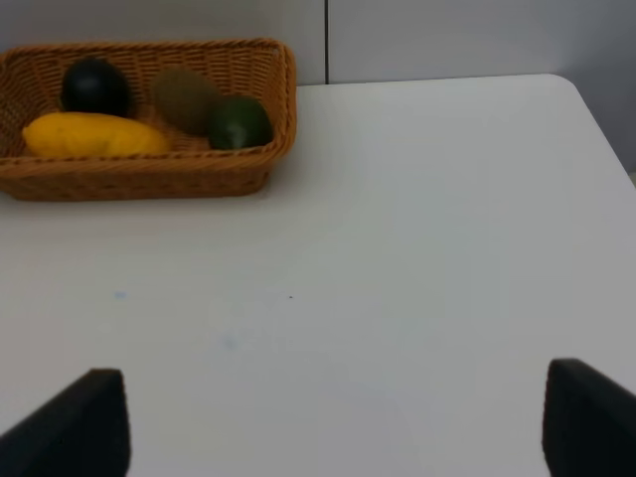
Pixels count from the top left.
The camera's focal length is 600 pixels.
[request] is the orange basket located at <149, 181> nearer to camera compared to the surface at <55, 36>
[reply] Yes
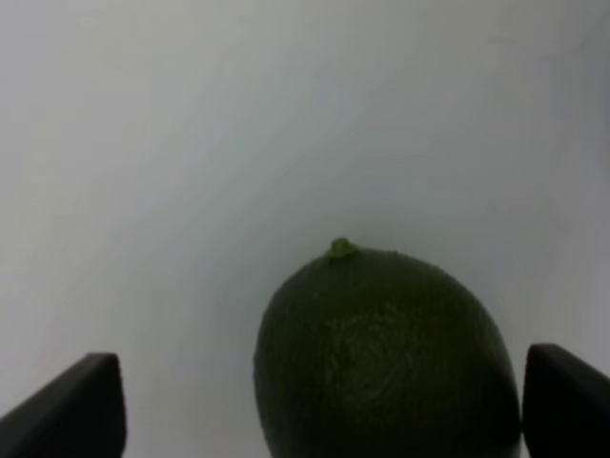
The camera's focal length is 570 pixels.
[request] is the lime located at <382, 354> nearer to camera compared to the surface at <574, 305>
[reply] Yes
